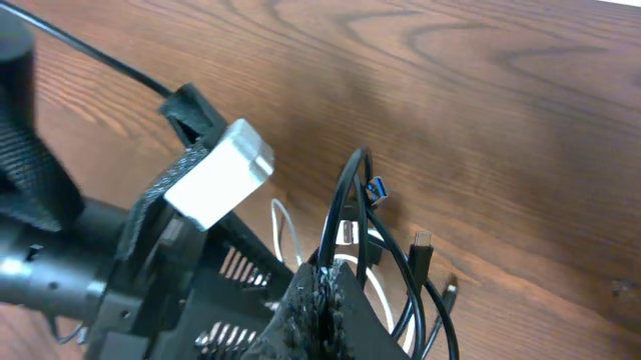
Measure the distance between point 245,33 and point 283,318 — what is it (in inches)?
17.80

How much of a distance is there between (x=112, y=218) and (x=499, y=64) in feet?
1.29

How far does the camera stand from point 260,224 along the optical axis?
14.03 inches

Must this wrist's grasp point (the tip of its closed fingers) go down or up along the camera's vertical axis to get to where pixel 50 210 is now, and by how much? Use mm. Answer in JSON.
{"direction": "up", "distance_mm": 21}

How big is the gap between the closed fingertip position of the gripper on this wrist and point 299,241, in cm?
25.1

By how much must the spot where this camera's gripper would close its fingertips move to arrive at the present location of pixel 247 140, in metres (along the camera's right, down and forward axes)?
(-0.029, -0.051, 0.044)

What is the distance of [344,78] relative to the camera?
393 millimetres

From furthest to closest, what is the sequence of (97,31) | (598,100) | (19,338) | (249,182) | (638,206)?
(97,31) → (19,338) → (598,100) → (638,206) → (249,182)

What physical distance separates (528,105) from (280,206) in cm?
28.5

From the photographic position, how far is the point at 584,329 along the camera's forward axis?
0.897 feet

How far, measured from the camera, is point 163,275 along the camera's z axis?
144 millimetres

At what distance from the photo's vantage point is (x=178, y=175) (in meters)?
0.14

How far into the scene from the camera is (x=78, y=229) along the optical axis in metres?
0.15

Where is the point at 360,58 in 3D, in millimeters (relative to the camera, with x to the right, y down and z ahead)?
(52, -147, 397)

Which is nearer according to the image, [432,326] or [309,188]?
[432,326]

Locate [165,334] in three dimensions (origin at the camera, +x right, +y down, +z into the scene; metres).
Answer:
(-0.064, 0.066, 0.135)

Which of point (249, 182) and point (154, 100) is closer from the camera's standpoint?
point (249, 182)

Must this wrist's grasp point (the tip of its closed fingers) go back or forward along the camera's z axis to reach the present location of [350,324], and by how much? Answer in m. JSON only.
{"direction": "back", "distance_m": 0.033}

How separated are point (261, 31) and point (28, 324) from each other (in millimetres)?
458

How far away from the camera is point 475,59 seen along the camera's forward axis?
0.37m

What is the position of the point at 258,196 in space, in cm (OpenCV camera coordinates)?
(-6.6, 2.0, 36.7)

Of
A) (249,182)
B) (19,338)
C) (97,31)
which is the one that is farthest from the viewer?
(97,31)

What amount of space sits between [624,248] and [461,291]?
5.75 inches

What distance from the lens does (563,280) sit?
0.29 m

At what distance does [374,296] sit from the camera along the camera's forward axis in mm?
313

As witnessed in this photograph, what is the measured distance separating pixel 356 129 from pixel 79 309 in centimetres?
29.5

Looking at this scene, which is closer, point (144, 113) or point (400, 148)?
point (400, 148)
